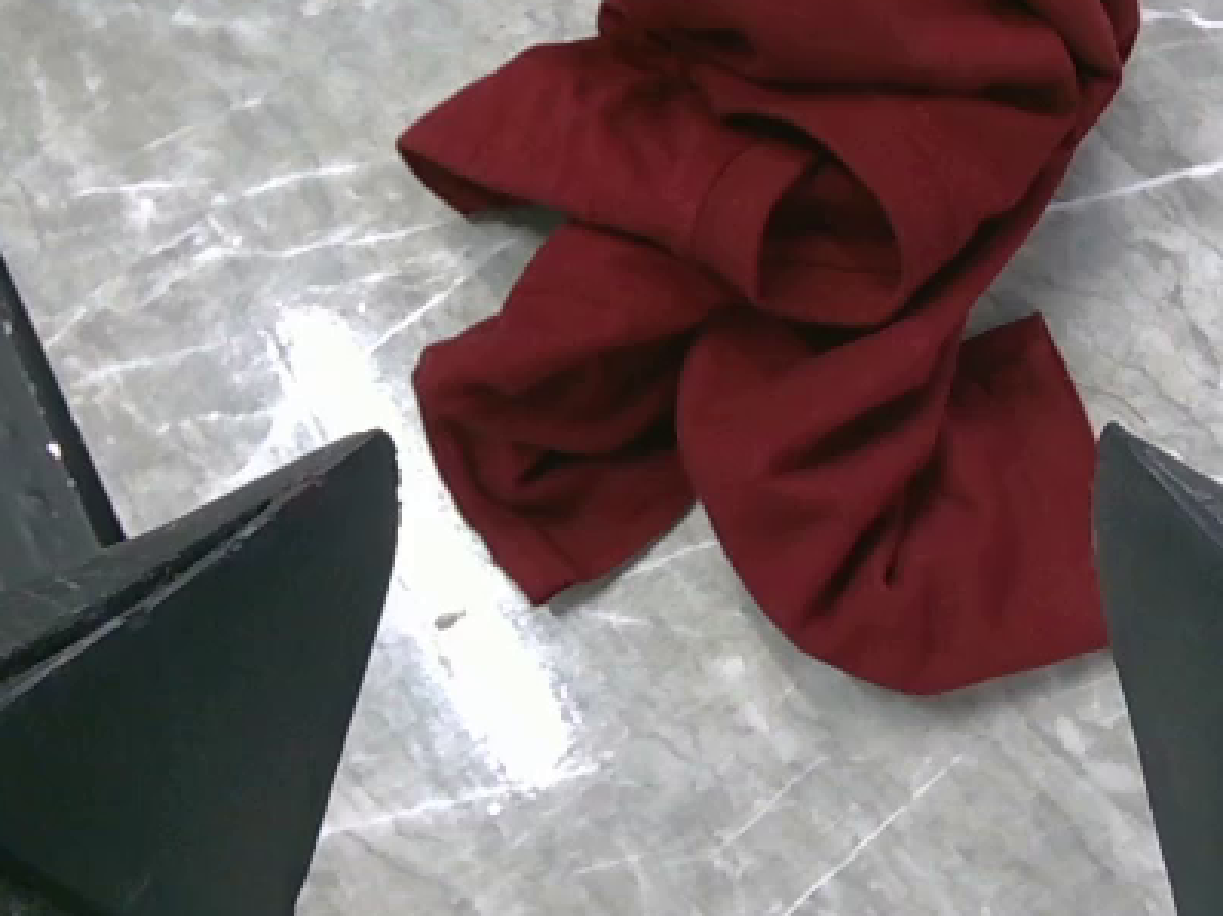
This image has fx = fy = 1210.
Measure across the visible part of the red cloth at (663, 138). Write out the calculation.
Physical size ≈ 18.9 cm
Edges: (412, 126), (1064, 159)
Apparent size = √((1064 - 412)² + (159 - 126)²) = 653 px
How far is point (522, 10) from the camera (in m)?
0.424
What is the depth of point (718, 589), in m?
0.336
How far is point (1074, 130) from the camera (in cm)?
31.4
